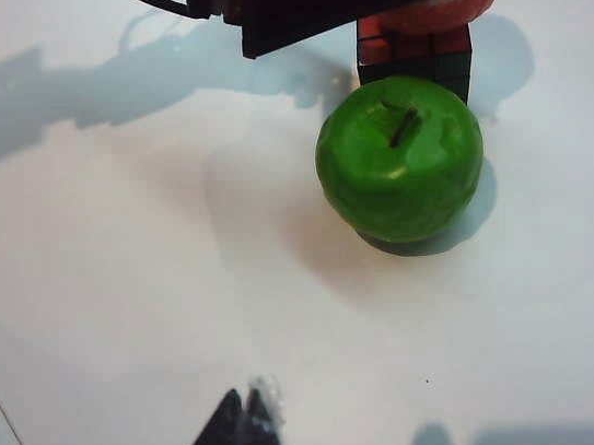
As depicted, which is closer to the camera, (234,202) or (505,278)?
(505,278)

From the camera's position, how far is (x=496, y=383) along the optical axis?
23.4cm

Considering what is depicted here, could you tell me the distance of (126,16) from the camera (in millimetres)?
411

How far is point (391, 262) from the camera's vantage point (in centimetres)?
26.9

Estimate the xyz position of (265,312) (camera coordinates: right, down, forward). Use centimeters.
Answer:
(-1.8, 4.9, 27.6)

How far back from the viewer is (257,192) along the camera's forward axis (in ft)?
1.012

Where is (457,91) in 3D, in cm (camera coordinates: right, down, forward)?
(8.8, -7.2, 27.1)

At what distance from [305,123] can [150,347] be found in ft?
0.544

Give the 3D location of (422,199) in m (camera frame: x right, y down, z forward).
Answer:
(0.055, -0.010, 0.217)

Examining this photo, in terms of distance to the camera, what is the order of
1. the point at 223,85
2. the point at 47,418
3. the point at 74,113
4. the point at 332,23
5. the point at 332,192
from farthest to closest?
1. the point at 74,113
2. the point at 223,85
3. the point at 47,418
4. the point at 332,192
5. the point at 332,23

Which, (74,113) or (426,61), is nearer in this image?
(426,61)

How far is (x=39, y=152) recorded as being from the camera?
37.1 cm

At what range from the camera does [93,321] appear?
0.301m

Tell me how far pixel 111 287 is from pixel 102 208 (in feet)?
0.192

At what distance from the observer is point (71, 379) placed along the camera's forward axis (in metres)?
0.289

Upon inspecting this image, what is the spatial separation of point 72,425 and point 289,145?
0.667 feet

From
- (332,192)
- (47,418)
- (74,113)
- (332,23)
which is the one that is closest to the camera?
(332,23)

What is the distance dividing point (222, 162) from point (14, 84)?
0.718ft

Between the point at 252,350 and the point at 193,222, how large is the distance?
0.091 meters

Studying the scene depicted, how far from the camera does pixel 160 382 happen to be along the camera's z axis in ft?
0.903

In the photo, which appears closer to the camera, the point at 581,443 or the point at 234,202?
the point at 581,443

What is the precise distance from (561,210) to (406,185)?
99mm

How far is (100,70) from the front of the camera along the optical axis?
0.392m
